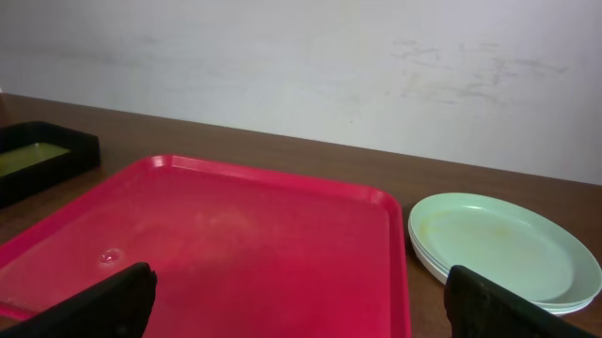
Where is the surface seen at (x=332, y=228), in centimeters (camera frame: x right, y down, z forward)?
(4.4, 7.9, 39.4)

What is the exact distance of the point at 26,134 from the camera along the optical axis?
0.551 meters

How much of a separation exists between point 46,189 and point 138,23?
39.6cm

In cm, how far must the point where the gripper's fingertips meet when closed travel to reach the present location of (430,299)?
26.7

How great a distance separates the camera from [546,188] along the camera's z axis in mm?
523

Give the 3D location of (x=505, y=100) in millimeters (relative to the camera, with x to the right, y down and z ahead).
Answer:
(358, -116, 522)

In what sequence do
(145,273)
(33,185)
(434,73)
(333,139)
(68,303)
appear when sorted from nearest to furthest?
(68,303) → (145,273) → (33,185) → (434,73) → (333,139)

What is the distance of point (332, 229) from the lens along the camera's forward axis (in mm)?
392

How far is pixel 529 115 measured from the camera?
1.711 feet

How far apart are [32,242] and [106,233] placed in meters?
0.072

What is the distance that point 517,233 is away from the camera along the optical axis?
15.64 inches

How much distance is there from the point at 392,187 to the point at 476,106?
21.8 cm

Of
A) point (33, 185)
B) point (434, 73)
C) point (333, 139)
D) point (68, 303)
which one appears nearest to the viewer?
point (68, 303)

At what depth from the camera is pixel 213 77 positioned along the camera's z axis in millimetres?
651

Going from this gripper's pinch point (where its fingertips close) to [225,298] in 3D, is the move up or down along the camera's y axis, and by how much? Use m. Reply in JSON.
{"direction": "down", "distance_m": 0.090}

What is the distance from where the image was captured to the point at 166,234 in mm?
366

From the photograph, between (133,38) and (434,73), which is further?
(133,38)

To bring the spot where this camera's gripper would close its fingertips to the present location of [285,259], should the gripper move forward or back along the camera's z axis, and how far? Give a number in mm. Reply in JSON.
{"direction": "forward", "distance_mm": 246}

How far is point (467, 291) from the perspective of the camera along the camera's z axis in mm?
83

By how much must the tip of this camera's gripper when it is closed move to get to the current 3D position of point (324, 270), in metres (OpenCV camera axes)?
(0.029, 0.077, 0.235)

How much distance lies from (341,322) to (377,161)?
0.356 metres

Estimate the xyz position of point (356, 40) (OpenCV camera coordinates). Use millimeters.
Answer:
(103, -228, 544)

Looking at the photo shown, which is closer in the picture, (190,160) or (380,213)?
(380,213)

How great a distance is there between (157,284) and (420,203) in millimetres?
333

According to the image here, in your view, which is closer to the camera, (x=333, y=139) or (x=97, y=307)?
(x=97, y=307)

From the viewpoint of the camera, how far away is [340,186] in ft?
1.519

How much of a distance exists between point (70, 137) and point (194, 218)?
0.320m
